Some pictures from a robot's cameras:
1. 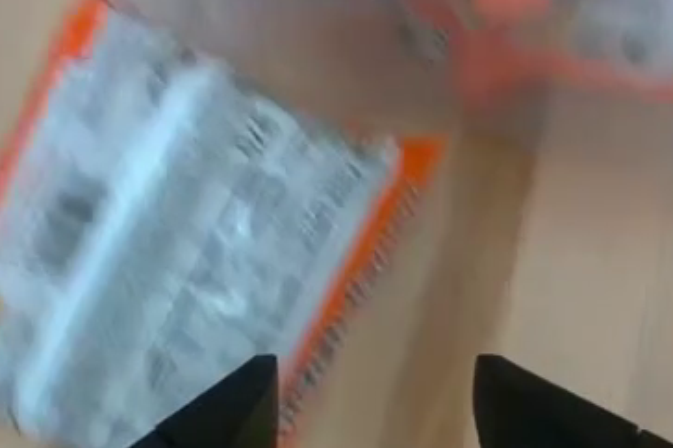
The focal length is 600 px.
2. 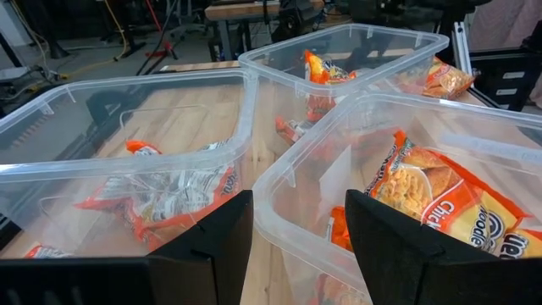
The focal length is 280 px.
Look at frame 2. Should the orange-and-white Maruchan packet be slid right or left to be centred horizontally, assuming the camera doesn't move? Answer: left
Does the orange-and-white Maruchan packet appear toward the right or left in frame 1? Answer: left
